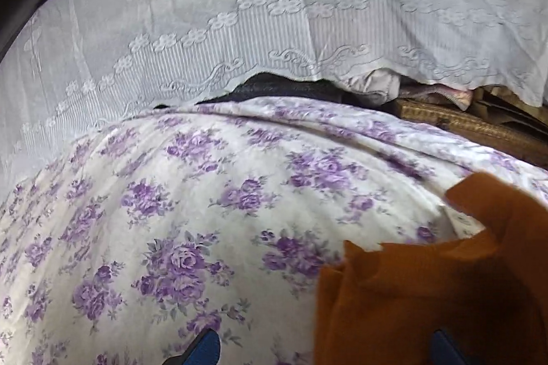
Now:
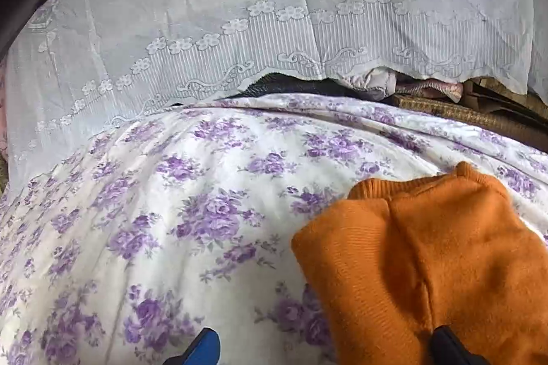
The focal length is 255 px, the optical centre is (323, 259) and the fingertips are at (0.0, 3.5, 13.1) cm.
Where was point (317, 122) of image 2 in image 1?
[306, 137]
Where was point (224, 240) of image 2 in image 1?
[187, 305]
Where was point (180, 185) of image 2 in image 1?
[146, 223]
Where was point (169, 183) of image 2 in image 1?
[135, 219]
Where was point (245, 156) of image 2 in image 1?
[219, 183]
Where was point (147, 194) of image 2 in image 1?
[111, 234]
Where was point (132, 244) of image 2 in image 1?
[95, 304]
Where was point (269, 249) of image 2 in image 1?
[237, 317]
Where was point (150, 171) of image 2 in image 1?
[117, 202]
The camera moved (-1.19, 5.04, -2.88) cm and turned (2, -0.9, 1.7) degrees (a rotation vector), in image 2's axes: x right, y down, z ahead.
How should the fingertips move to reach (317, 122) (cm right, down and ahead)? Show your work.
Same point in image 1: (306, 137)
Lens distortion: too large to triangulate
Depth by eye ~ 29.5 cm
Right of the camera ~ -0.8 cm
Down from the camera ~ -17.7 cm
Offset = (right, down, depth) - fingertips = (-0.8, -17.7, 29.5) - (0.0, 3.5, 13.1) = (-0.8, -21.2, 16.4) cm
Would closing now pinch that exact spot? no
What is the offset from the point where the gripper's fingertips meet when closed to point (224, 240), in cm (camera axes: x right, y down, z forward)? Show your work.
Same point in image 1: (187, 305)
Lens distortion: too large to triangulate
Depth by eye ~ 17.3 cm
Right of the camera ~ -7.2 cm
Down from the camera ~ -1.4 cm
Offset = (right, down, depth) - fingertips = (-7.2, -1.4, 17.3) - (0.0, 3.5, 13.1) = (-7.2, -4.9, 4.2) cm
Would closing now pinch that exact spot? no
